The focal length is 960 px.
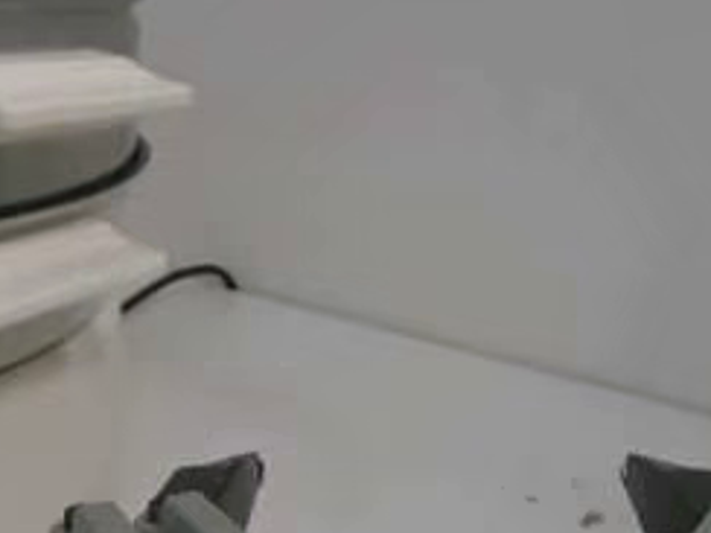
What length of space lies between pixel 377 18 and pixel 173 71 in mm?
163

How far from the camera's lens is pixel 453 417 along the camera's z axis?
533 millimetres

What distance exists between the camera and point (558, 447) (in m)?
0.51

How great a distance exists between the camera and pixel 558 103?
557mm

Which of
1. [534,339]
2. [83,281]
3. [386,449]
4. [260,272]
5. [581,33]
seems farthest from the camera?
[260,272]

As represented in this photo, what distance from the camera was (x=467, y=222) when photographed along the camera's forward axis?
60.2 cm

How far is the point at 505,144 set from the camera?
57.8cm

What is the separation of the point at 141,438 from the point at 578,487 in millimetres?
219

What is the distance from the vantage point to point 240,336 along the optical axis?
0.62m

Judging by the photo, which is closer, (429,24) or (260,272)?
(429,24)

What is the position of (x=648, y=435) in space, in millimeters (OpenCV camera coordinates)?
(164, 94, 526)

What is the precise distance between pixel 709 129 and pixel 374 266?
23.2 centimetres

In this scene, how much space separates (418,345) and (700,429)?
7.22 inches

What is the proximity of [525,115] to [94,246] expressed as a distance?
31.4cm

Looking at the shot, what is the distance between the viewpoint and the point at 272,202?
0.67m

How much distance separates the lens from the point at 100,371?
0.40 m

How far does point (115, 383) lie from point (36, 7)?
6.88 inches

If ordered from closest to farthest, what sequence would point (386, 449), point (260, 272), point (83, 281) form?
point (83, 281)
point (386, 449)
point (260, 272)

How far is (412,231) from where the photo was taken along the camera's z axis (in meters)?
0.62

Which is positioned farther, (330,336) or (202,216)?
(202,216)

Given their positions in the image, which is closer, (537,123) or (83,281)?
(83,281)

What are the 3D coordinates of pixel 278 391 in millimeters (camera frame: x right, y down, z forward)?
(-43, 71, 545)

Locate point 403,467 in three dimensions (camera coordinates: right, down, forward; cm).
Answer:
(2.5, 10.0, 47.7)
